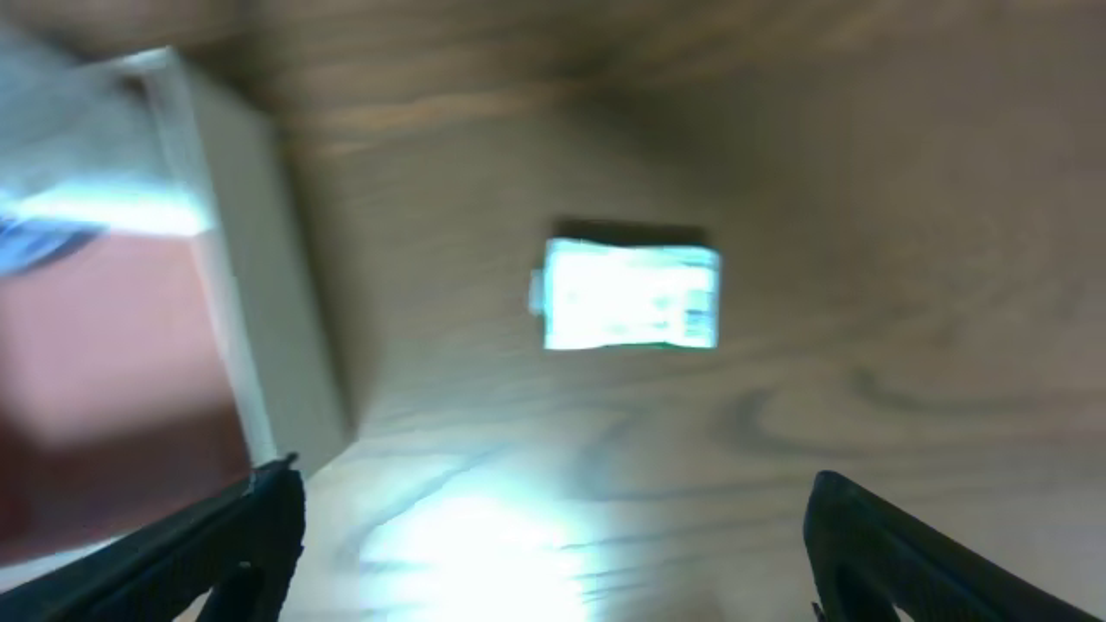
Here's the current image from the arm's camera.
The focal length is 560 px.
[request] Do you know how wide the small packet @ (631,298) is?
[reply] ~53mm
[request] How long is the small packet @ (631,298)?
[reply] ~104mm
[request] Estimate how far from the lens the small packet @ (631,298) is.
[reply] ~291mm
